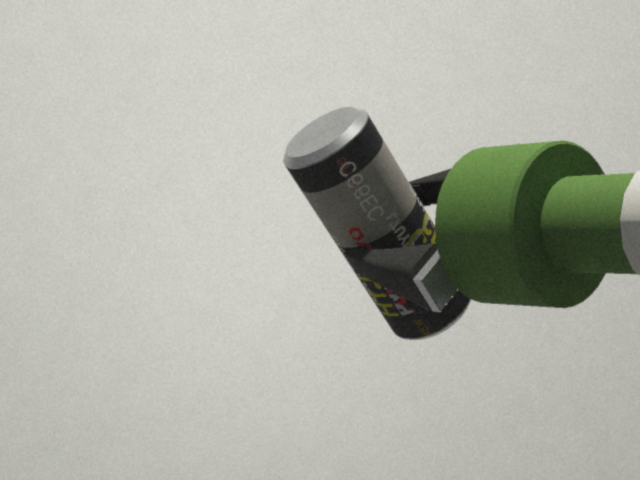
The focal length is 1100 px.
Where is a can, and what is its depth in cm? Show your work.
Position in the image: (367, 207)
Opposite edges: (340, 250), (419, 200)
Size in pixels = sqrt((419 - 340)**2 + (250 - 200)**2) = 93 px
Physical size ~ 5.2 cm
Depth = focal length * physical size / size in pixels = 1100 * 5.2 / 93 = 61.5 cm
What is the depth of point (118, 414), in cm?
159.3
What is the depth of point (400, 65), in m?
1.919
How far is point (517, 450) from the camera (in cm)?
158.3
